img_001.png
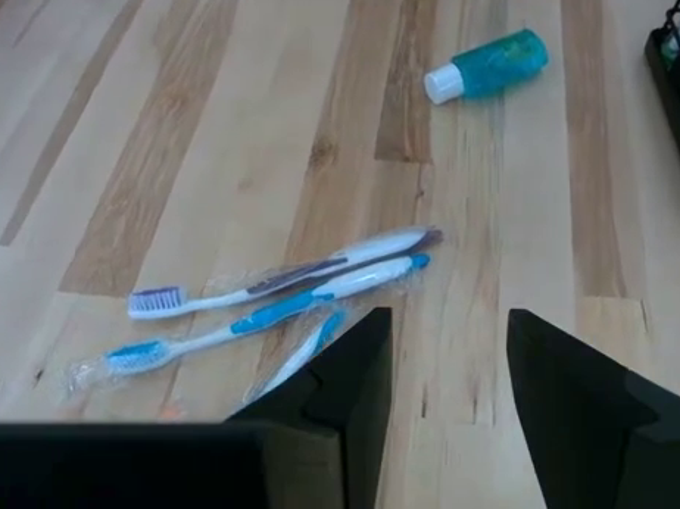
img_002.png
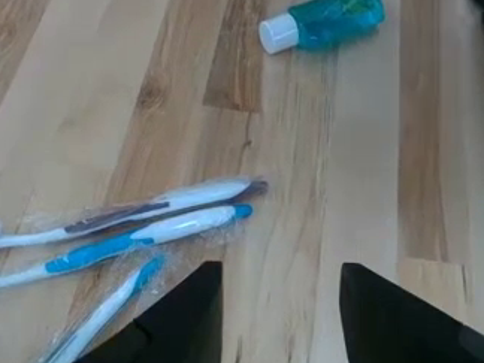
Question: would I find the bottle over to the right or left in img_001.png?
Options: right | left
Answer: right

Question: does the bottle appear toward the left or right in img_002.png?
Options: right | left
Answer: right

